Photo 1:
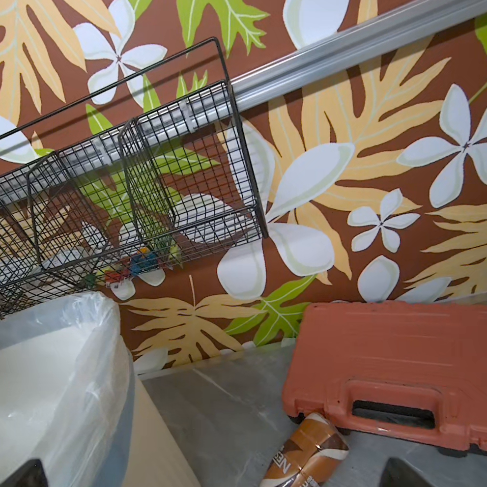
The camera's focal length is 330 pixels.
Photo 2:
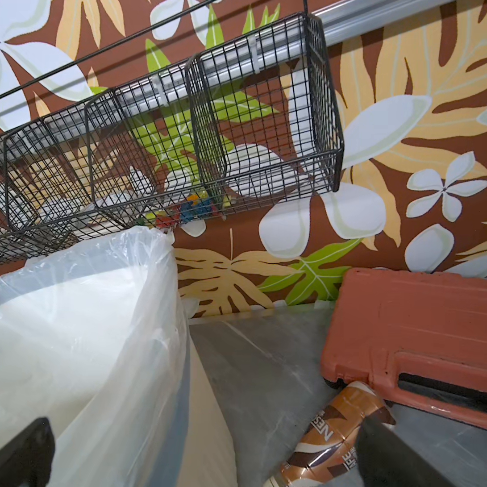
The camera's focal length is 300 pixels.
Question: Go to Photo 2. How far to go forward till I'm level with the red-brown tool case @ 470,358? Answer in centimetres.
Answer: 19.2 centimeters

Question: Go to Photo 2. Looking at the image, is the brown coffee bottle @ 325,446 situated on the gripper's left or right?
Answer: Right

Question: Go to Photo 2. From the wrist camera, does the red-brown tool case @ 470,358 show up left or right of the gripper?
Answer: Right

